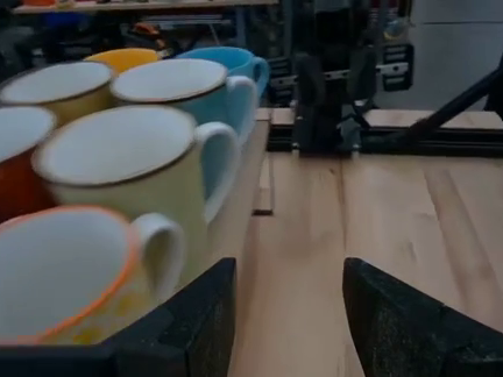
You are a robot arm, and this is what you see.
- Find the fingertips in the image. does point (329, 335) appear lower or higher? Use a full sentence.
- Point (329, 335) is lower in the image.
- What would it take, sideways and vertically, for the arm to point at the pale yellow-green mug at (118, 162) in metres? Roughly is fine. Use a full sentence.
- The gripper is lined up with the pale yellow-green mug at (118, 162) once it moves 0.09 meters left and 0.01 meters up.
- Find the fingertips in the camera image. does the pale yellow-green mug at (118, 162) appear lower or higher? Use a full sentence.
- In the camera image, the pale yellow-green mug at (118, 162) appears higher than the fingertips.
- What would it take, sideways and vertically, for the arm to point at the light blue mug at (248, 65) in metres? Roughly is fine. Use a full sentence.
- The gripper is lined up with the light blue mug at (248, 65) once it moves 0.03 meters left and 0.07 meters up.
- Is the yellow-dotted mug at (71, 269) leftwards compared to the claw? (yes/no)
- Yes
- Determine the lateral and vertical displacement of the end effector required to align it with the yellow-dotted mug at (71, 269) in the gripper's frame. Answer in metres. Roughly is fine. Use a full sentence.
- Aligning the claw with the yellow-dotted mug at (71, 269) in the end effector's frame takes 0.11 meters left and 0.04 meters down.
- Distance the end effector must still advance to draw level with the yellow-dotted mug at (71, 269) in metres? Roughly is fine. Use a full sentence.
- Depth-wise, along the approach, the yellow-dotted mug at (71, 269) lies in front of the fingers by 0.08 meters.
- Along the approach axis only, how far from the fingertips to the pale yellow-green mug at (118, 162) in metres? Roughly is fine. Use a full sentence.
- The forward offset of the pale yellow-green mug at (118, 162) from the gripper's fingertips along the tool axis is 0.11 meters.
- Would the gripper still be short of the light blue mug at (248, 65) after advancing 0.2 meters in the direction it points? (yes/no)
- Yes
